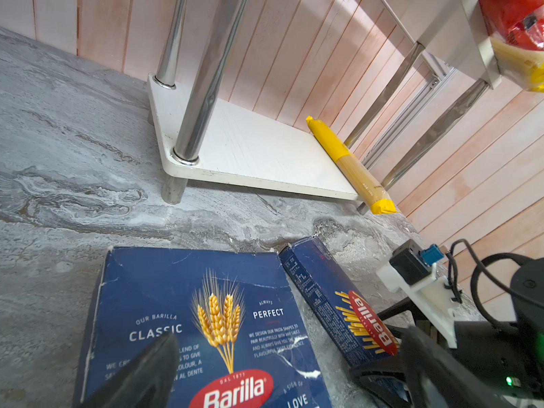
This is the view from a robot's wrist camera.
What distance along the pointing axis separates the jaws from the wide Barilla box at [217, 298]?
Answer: Approximately 6.3cm.
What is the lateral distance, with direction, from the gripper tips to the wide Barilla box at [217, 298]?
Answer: Should be 5.1cm to the left.
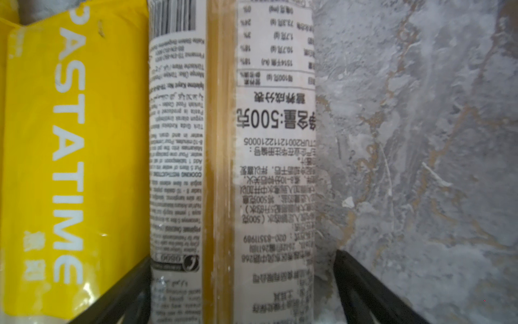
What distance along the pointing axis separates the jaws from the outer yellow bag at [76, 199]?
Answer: Approximately 0.7cm.
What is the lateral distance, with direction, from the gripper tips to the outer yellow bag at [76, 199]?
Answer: Should be 7.8cm to the left.
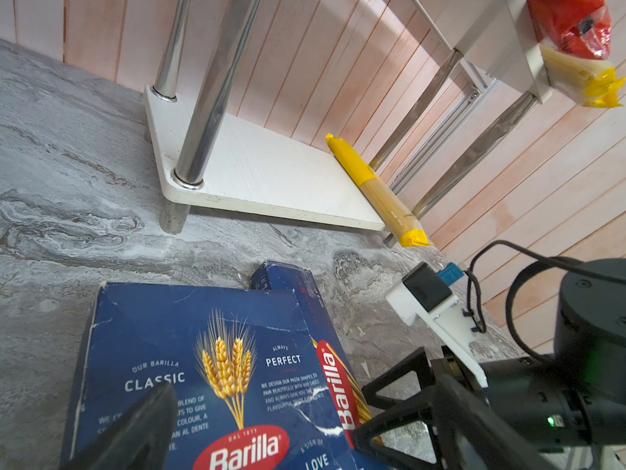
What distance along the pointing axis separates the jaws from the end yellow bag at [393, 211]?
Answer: Approximately 38.9cm.
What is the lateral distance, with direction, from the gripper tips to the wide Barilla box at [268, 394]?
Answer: Should be 2.0cm to the left.
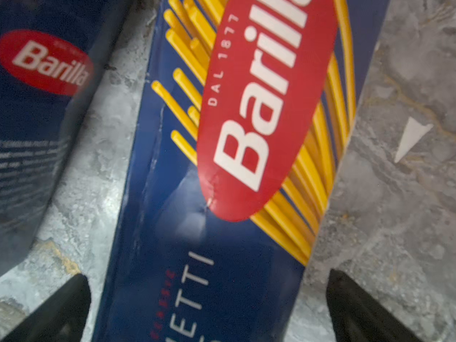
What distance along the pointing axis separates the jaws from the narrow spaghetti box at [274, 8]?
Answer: Approximately 1.4cm.
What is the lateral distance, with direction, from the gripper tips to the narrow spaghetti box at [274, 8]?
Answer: Should be 2.0cm to the right.
